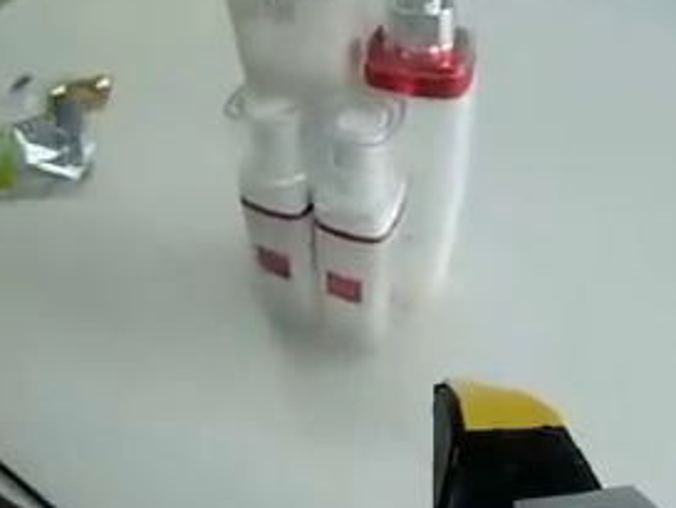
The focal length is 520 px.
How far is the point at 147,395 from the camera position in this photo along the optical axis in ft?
0.748

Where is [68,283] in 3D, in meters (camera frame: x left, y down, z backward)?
(0.151, 0.021, -0.271)

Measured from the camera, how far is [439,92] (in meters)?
0.166

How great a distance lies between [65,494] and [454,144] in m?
0.214

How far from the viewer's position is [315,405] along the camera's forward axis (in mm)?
227

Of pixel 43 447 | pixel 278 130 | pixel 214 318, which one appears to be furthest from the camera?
pixel 214 318

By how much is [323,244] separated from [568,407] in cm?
14.0

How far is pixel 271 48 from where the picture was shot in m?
0.180

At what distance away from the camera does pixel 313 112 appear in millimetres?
167

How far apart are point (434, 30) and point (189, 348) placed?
179mm

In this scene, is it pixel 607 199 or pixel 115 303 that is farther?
pixel 607 199

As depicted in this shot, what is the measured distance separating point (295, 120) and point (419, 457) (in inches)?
5.70

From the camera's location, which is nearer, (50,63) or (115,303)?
(115,303)

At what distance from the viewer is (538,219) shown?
292mm

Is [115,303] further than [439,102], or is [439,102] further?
[115,303]

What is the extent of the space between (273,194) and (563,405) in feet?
0.533

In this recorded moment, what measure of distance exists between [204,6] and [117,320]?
0.403m

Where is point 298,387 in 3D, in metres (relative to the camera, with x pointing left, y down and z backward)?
(0.016, 0.060, -0.233)

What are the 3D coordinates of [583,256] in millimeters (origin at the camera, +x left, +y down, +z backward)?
(-138, 6, -272)

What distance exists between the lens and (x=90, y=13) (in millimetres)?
537

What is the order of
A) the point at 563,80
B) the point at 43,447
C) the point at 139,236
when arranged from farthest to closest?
1. the point at 563,80
2. the point at 139,236
3. the point at 43,447

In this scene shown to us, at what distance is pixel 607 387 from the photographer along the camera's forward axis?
222mm

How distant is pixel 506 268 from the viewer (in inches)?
10.65
